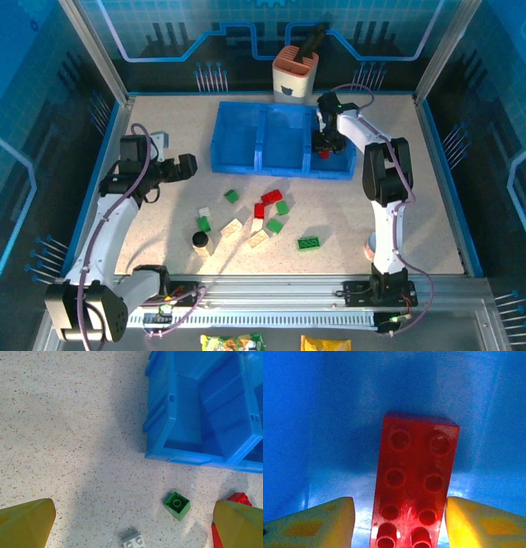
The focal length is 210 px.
how far to the red eight-stud brick seen at column 416, row 481 from gripper tips in each direction
[cm] Count right and up and forward as positive.
[0.7, 1.6, -0.2]
